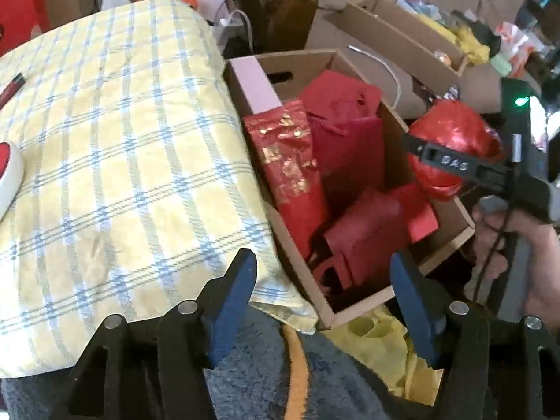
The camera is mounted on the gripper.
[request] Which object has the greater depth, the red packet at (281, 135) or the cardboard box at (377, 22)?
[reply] cardboard box
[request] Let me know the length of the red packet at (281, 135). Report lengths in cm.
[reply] 14.2
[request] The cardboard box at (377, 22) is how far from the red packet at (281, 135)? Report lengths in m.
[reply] 0.571
